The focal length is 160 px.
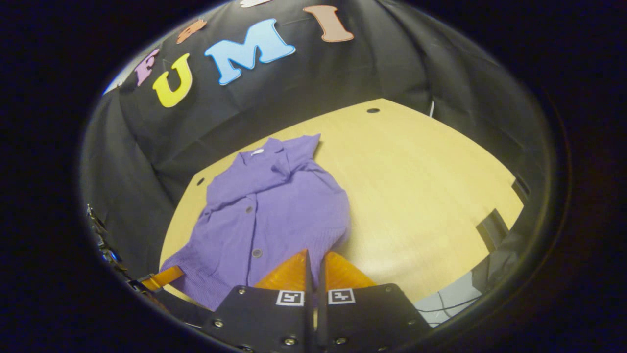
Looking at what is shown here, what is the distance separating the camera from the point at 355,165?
345 millimetres

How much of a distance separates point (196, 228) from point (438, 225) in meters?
0.549

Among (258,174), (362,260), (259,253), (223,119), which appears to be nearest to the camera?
(362,260)

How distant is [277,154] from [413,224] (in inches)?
16.23

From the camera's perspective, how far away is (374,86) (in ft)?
1.809

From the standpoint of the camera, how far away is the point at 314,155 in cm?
42.4

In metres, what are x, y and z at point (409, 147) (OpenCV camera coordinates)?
(0.232, -0.090, 0.324)

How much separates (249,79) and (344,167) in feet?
1.828

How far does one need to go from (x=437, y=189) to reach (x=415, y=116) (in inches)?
13.02

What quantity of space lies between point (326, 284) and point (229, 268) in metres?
0.258

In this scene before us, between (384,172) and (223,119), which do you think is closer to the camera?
(384,172)

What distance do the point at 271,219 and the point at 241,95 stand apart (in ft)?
1.904

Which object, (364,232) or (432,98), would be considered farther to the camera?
(432,98)

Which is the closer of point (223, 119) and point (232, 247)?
point (232, 247)

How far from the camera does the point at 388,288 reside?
0.198ft

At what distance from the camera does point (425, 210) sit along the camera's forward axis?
214 mm

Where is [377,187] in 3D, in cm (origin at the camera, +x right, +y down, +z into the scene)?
(12.2, 1.4, 28.4)

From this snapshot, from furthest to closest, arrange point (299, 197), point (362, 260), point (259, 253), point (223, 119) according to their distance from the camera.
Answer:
point (223, 119), point (299, 197), point (259, 253), point (362, 260)

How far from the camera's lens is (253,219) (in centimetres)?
30.6

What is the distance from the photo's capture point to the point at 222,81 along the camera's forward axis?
44.9 cm

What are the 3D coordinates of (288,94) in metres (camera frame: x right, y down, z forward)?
(-0.106, -0.401, 0.549)

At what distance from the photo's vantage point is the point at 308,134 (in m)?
0.535

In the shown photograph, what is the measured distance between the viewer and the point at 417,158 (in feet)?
0.965
